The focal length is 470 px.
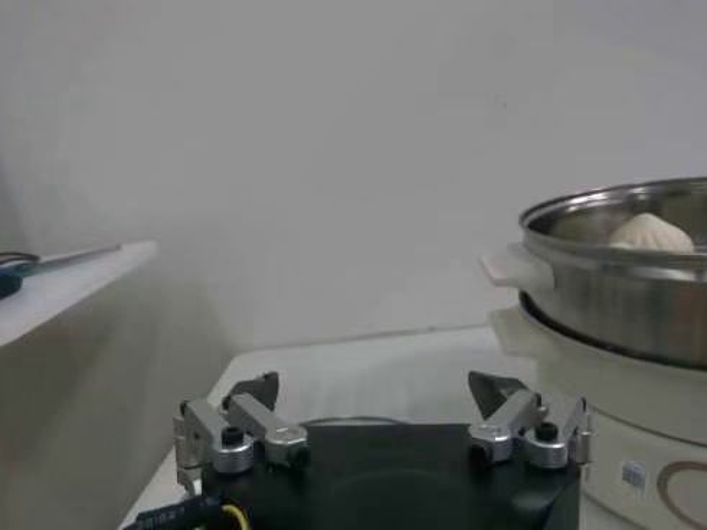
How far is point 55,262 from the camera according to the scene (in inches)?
23.52

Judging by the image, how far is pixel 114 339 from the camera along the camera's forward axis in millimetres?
796

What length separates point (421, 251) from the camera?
72.8 centimetres

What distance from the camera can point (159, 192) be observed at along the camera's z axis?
0.722m

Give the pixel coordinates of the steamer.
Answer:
(663, 297)

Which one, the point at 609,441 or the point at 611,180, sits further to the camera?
the point at 611,180

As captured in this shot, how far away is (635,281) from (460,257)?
0.434 metres

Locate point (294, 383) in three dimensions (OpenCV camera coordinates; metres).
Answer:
(-0.082, 0.164, 0.652)

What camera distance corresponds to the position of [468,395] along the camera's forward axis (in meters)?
0.565

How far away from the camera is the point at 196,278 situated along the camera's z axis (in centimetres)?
75.8

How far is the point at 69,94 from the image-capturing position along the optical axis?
689mm

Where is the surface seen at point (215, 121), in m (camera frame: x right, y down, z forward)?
(-0.202, -0.208, 0.689)

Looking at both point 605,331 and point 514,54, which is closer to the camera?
point 605,331

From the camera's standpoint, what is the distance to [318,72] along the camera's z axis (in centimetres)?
66.4

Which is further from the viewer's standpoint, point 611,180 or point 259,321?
point 259,321

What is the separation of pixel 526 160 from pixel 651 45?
0.701 ft

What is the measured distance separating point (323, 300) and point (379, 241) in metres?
0.132

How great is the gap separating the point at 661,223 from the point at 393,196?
35.3 centimetres
